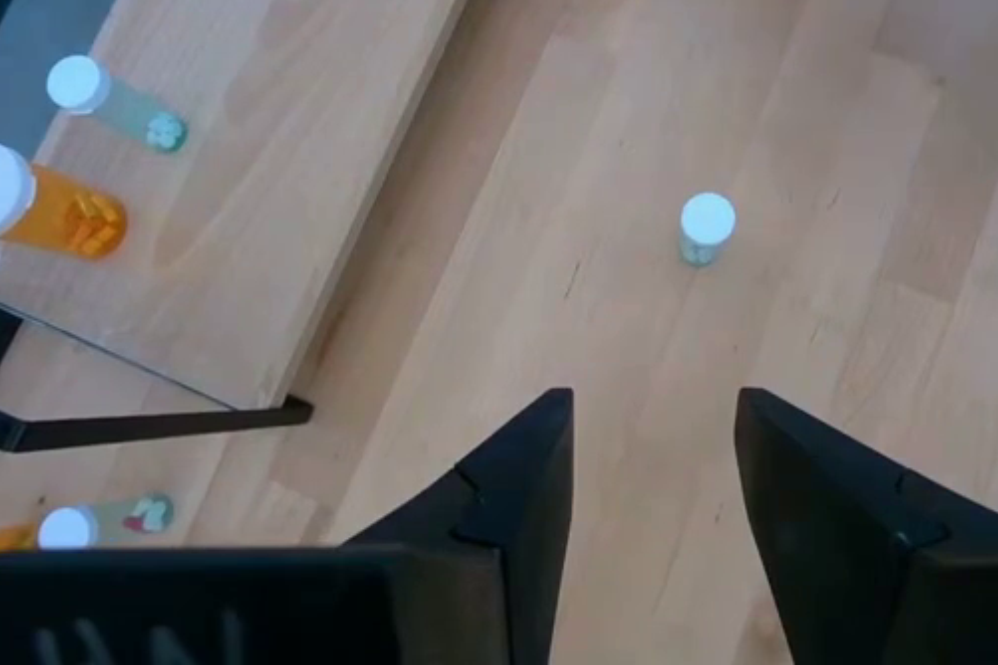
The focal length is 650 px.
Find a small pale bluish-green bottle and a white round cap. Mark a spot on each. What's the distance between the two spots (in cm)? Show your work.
Small pale bluish-green bottle: at (84, 90), depth: about 30.6 cm
White round cap: at (710, 216), depth: about 32.2 cm
Difference across the image: about 30.8 cm
Depth difference = 32.2 - 30.6 = 1.6 cm
Distance = sqrt(difference across the image^2 + depth difference^2) = sqrt(30.8^2 + 1.6^2) = 30.8 cm
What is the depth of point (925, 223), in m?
0.37
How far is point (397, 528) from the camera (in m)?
0.06
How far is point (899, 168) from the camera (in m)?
0.38
